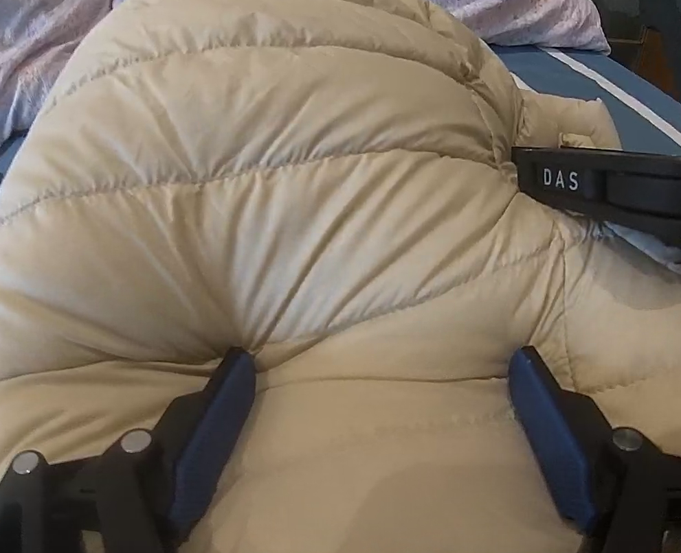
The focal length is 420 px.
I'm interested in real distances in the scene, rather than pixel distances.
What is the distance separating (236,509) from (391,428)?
0.042 metres

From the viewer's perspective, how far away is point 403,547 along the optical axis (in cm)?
7.0

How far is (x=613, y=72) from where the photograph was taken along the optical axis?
14.98 inches

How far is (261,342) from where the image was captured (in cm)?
11.9

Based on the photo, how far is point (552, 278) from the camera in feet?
0.371

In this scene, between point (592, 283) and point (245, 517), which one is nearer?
point (245, 517)

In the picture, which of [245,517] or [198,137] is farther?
[198,137]

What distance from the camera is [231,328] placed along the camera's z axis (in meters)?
0.118

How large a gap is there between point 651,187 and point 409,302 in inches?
2.84

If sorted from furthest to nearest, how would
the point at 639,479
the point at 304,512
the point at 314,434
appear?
the point at 314,434 → the point at 304,512 → the point at 639,479

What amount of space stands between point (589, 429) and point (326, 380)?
0.225 ft

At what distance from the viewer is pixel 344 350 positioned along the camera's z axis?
4.49 inches

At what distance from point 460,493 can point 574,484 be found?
24 mm

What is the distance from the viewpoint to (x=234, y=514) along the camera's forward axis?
0.077 metres

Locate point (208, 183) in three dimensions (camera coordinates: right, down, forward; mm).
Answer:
(-37, -25, 110)

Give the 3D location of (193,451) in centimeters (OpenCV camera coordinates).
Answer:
(-3.1, 3.6, 7.8)

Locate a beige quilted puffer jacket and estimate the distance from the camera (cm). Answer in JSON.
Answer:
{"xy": [278, 190], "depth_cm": 11.1}

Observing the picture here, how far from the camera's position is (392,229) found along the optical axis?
0.113 meters
